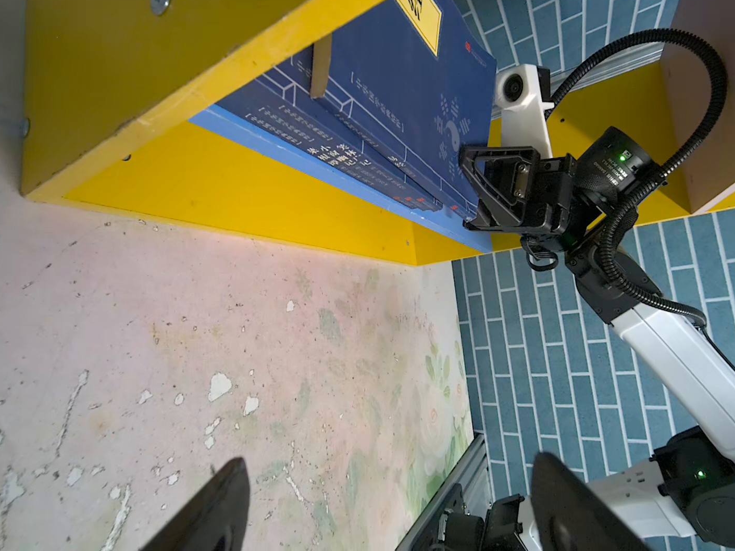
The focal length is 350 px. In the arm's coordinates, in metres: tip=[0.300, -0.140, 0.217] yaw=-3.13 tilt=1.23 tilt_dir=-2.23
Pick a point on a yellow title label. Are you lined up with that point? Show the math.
Yellow title label: at (418, 5)
Going straight down, the gripper lands at: (47, 444)
Error right in the image ≈ 0.041 m
Error up in the image ≈ 0.223 m
Image right, in the arm's axes = (cos(yaw), sin(yaw)) = (cos(-3.13), sin(-3.13)) = (-1.000, -0.012)
Image up, in the arm's axes = (-sin(yaw), cos(yaw)) = (0.012, -1.000)
Move = error right * image right + error up * image up = 0.041 * (-1.000, -0.012) + 0.223 * (0.012, -1.000) = (-0.038, -0.223) m
New position = tip + move = (0.300, -0.140) + (-0.038, -0.223) = (0.262, -0.363) m
Length of the move = sqrt((-0.038)^2 + (-0.223)^2) = 0.226 m
Lined up (within 0.02 m)? 0.226 >= 0.02, so no
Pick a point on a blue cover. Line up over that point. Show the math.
Blue cover: at (411, 98)
Going straight down, the gripper lands at: (47, 444)
Error right in the image ≈ 0.053 m
Error up in the image ≈ 0.172 m
Image right, in the arm's axes = (cos(yaw), sin(yaw)) = (cos(-3.13), sin(-3.13)) = (-1.000, -0.012)
Image up, in the arm's axes = (-sin(yaw), cos(yaw)) = (0.012, -1.000)
Move = error right * image right + error up * image up = 0.053 * (-1.000, -0.012) + 0.172 * (0.012, -1.000) = (-0.051, -0.173) m
New position = tip + move = (0.300, -0.140) + (-0.051, -0.173) = (0.249, -0.313) m
Length of the move = sqrt((-0.051)^2 + (-0.173)^2) = 0.180 m
Lined up before moving (within 0.02 m)? 0.180 >= 0.02, so no
